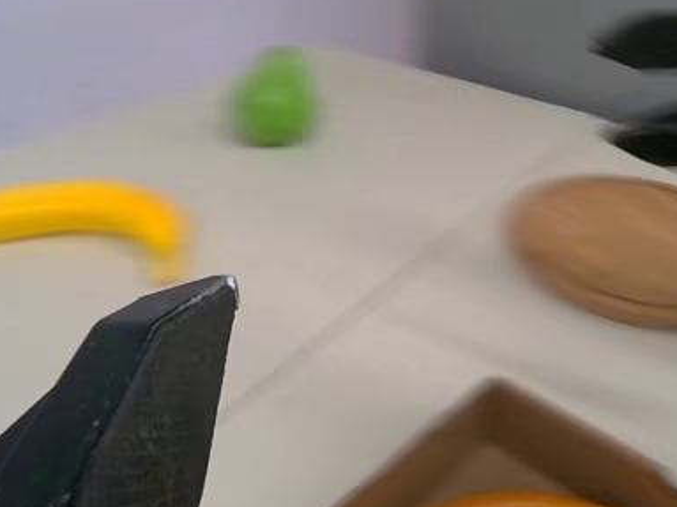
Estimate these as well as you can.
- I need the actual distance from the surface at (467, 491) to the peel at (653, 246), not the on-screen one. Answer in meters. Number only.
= 0.265
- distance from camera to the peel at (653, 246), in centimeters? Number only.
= 47.7
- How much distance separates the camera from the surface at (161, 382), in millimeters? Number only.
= 76
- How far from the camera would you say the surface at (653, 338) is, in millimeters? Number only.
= 395
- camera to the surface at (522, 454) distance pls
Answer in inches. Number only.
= 12.4
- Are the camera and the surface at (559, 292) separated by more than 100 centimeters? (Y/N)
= N
